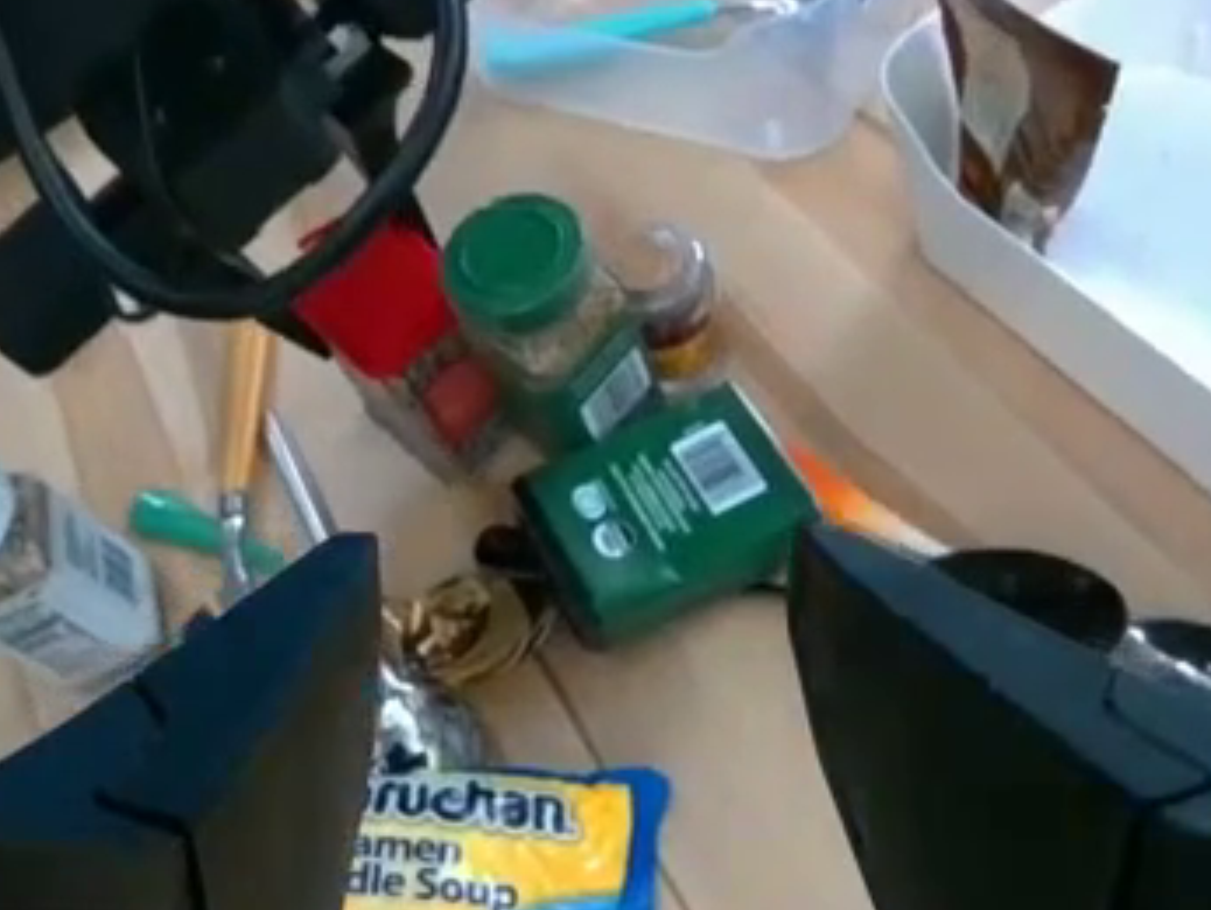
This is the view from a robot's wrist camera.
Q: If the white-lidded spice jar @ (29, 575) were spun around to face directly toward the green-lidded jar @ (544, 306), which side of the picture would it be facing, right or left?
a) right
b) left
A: a)
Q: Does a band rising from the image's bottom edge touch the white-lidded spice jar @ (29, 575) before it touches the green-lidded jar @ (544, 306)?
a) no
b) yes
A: b)
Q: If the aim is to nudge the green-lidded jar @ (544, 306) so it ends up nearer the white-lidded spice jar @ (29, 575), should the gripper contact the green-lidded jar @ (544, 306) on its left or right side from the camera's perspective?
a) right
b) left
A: a)
